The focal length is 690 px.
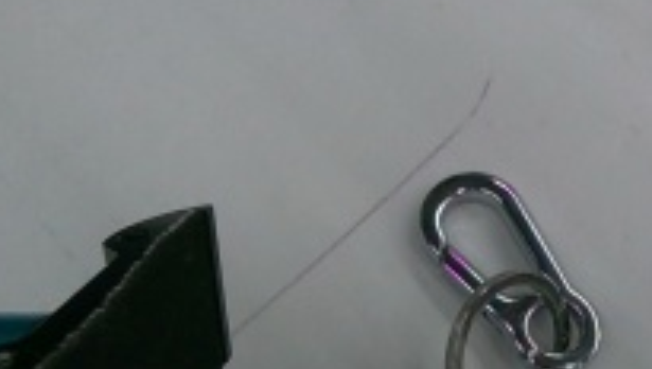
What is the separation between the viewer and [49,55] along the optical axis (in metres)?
0.177

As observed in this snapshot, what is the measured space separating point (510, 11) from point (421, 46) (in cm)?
2.5

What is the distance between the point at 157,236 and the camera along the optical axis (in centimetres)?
8.6

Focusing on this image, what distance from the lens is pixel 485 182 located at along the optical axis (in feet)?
0.484

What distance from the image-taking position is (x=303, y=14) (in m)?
0.175

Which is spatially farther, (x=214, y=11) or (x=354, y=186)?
(x=214, y=11)

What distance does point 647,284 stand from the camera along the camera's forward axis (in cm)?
13.5

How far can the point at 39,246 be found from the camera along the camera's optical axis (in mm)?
156

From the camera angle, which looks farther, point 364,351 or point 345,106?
point 345,106

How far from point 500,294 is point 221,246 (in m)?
0.059

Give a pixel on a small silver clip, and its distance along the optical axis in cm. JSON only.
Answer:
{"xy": [494, 246], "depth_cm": 14.3}

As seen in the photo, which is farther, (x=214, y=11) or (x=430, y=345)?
(x=214, y=11)

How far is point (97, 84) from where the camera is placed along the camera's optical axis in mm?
172

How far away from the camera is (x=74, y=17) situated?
181 millimetres

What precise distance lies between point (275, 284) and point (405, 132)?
4.5 cm

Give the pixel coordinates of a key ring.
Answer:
(500, 354)

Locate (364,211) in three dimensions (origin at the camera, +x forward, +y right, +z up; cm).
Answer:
(15.0, 0.9, -0.6)

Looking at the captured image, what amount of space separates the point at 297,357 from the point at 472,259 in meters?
0.041

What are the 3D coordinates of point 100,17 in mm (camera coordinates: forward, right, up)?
(181, -53, 40)
